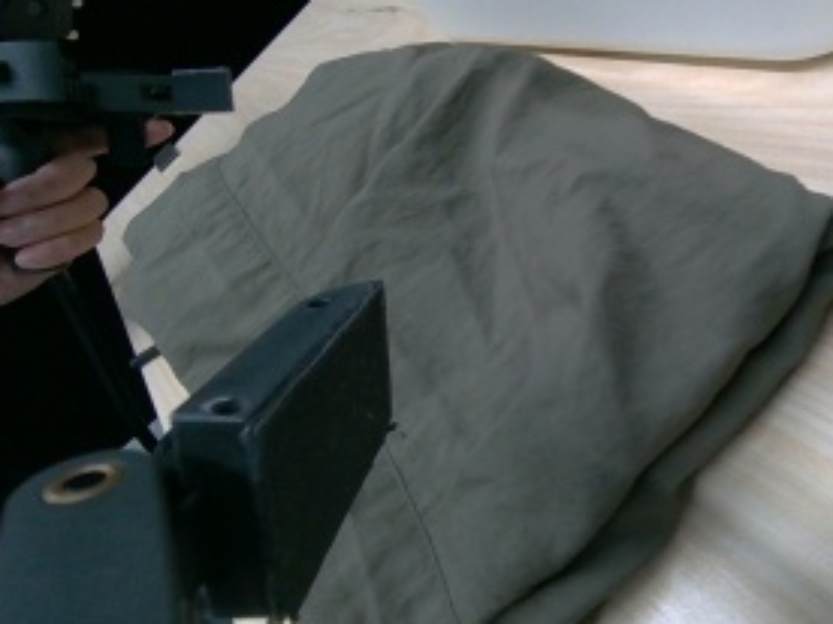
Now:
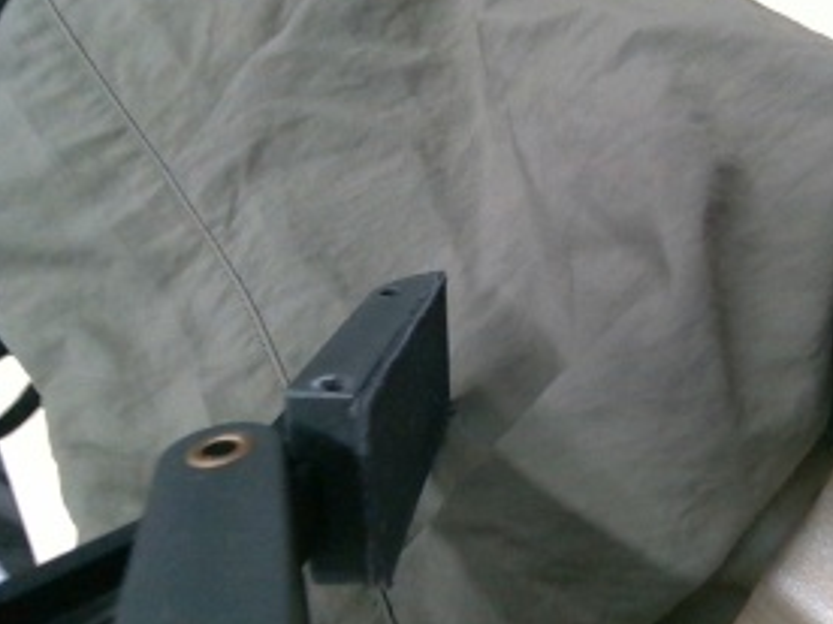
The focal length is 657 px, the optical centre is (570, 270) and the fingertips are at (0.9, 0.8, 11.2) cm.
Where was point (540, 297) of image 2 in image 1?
[532, 346]
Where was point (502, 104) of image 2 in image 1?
[507, 218]
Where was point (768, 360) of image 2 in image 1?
[654, 366]
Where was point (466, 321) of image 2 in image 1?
[483, 366]
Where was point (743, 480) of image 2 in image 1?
[636, 443]
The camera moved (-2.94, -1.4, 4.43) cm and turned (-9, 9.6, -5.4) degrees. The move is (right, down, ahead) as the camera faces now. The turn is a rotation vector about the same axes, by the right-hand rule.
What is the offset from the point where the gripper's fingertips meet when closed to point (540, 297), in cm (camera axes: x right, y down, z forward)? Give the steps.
Same point in image 1: (532, 346)
Lens distortion: small
With the camera's turn undone = (532, 346) rotated by (9, -9.6, 5.4) degrees = (418, 234)
Disparity in x = 418 - 540 = -122 px
Pixels from centre = 418 - 570 = -152 px
Depth = (focal length * move right - pixels from centre * move ahead) / disparity = (657 * (-2.94) - (-152) * 4.43) / (-122) = (-1931.58 - (-673.36)) / (-122) = -1258.22 / (-122) = 10.3 cm
Right of the camera = (x - centre x) * depth / focal length = (540 - 570) * 10.3 / 657 = -0.5 cm
Down from the camera = (y - centre y) * depth / focal length = (297 - 270) * 10.3 / 657 = 0.4 cm
From the fingertips = (right, down, depth) - fingertips = (-0.5, 0.4, 10.3) - (0.9, 0.8, 11.2) = (-1.4, -0.4, -0.9) cm
Is that point where the fingertips would close? yes
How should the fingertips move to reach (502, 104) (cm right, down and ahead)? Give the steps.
Same point in image 1: (507, 218)
Lens distortion: small
With the camera's turn undone = (507, 218) rotated by (9, -9.6, 5.4) degrees = (400, 97)
Disparity in x = 400 - 502 = -102 px
Pixels from centre = 400 - 570 = -170 px
Depth = (focal length * move right - pixels from centre * move ahead) / disparity = (657 * (-2.94) - (-170) * 4.43) / (-102) = (-1931.58 - (-753.1)) / (-102) = -1178.48 / (-102) = 11.6 cm
Right of the camera = (x - centre x) * depth / focal length = (502 - 570) * 11.6 / 657 = -1.2 cm
Down from the camera = (y - centre y) * depth / focal length = (104 - 270) * 11.6 / 657 = -2.9 cm
From the fingertips = (right, down, depth) - fingertips = (-1.2, -2.9, 11.6) - (0.9, 0.8, 11.2) = (-2.1, -3.7, 0.4) cm
Is that point where the fingertips would close? no
